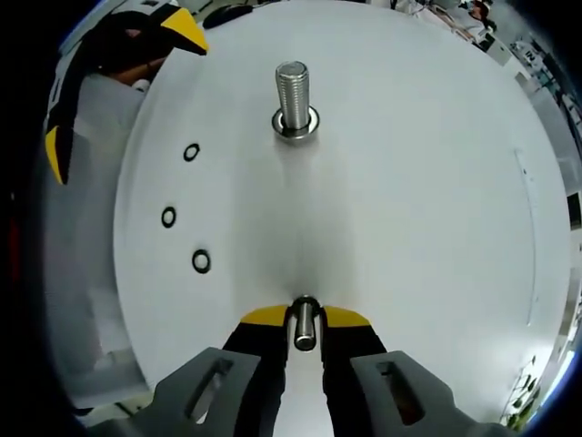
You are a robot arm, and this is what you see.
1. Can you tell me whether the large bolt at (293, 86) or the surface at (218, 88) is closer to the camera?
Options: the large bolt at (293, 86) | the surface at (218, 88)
the large bolt at (293, 86)
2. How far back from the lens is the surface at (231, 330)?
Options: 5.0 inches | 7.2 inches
5.0 inches
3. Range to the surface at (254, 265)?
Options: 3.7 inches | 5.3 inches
5.3 inches
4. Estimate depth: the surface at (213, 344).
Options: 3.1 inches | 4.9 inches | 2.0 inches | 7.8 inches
4.9 inches
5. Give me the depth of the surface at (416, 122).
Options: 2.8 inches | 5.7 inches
5.7 inches
